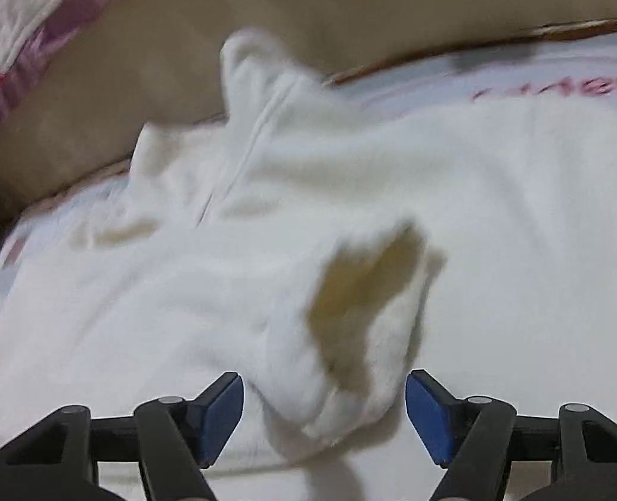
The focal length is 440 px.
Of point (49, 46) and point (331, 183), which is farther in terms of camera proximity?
point (49, 46)

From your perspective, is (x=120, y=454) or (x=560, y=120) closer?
(x=120, y=454)

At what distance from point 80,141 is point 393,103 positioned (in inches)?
17.43

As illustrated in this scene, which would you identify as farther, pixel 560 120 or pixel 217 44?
pixel 217 44

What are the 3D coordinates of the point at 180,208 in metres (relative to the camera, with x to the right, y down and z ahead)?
(-0.095, -0.032, 0.321)

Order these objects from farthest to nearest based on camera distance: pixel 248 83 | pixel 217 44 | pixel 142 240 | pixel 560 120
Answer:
pixel 217 44 → pixel 142 240 → pixel 248 83 → pixel 560 120

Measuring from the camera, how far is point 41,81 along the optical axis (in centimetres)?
45.2

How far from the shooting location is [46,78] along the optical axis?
0.449 m

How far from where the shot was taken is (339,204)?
241 millimetres

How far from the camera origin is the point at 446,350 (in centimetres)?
16.1

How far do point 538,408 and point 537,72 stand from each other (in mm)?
225

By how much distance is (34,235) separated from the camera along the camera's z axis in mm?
587

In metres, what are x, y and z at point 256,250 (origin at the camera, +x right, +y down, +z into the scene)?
(-0.030, 0.000, 0.253)

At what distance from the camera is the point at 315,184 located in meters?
0.246

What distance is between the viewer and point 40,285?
1.150 feet

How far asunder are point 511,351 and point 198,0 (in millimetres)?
369

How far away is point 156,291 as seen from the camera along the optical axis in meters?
0.270

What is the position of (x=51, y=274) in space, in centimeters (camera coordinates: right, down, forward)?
(-23.2, 1.8, 35.3)

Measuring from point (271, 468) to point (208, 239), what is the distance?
0.158 metres

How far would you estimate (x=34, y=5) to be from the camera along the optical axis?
34.7 centimetres

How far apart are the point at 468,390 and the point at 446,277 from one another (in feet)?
0.167

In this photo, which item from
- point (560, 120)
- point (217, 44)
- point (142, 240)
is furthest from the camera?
point (217, 44)

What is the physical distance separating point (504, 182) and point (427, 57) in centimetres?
18.2
